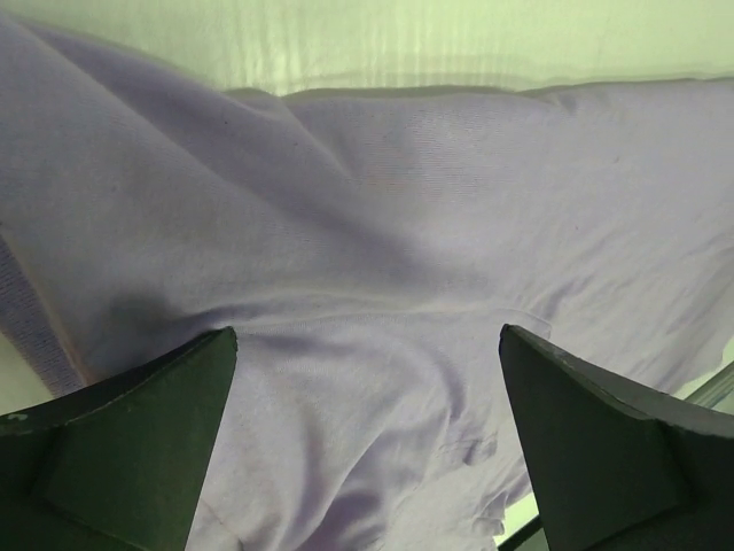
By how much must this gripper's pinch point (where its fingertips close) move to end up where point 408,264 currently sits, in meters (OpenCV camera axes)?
(0.019, -0.024, 0.022)

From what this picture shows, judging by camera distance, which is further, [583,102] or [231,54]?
[583,102]

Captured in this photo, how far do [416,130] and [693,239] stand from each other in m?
0.262

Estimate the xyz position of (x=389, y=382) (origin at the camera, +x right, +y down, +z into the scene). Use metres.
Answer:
(0.012, 0.045, 0.200)

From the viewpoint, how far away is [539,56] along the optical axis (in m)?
0.168

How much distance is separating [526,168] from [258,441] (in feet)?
0.506

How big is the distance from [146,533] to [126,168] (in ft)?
0.274

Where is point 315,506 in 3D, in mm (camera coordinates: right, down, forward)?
(-22, 105, 209)

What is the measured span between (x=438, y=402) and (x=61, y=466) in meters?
0.185

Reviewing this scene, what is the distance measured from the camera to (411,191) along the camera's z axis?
156 mm

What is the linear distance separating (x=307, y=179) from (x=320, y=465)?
0.128 m

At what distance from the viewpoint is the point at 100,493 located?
0.251 ft

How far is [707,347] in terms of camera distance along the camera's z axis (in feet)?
1.402

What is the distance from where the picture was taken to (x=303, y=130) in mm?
129

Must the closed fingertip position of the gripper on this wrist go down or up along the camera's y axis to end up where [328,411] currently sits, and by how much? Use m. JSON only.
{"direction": "down", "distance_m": 0.036}

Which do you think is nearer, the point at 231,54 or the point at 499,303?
the point at 231,54

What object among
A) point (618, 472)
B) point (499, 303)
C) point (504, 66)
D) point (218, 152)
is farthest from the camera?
point (499, 303)

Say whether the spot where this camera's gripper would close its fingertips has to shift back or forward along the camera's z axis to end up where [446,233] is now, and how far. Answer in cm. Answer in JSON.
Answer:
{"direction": "forward", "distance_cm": 2.6}

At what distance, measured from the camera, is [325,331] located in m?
0.166

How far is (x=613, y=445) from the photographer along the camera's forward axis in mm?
79

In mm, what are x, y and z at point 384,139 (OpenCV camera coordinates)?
(7, -46, 143)

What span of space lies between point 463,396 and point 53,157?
20.4cm

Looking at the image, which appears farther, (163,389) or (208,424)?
(208,424)

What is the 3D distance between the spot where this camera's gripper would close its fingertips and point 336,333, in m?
0.022

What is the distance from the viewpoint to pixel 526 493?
0.367 meters

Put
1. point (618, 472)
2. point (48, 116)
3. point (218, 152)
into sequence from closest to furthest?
point (618, 472) → point (48, 116) → point (218, 152)

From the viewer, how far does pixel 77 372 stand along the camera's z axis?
12.4cm
